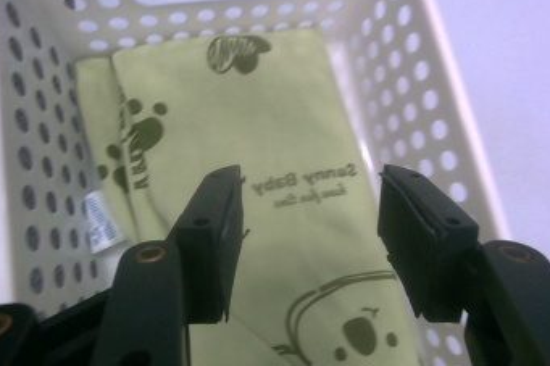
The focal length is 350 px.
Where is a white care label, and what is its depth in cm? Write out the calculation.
Location: (105, 232)
Endpoints: (85, 199), (109, 246)
Span in pixels = √((109 - 85)² + (246 - 199)²) = 53 px
Actual span ≈ 2.6 cm
Distance = focal length × actual span / span in pixels = 350 × 2.6 / 53 = 17.2 cm
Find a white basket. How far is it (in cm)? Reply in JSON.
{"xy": [47, 23], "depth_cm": 15.4}
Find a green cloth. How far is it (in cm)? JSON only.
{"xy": [231, 100], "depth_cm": 17.4}
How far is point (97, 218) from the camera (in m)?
0.172
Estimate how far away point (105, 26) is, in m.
0.167
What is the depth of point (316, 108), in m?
0.178
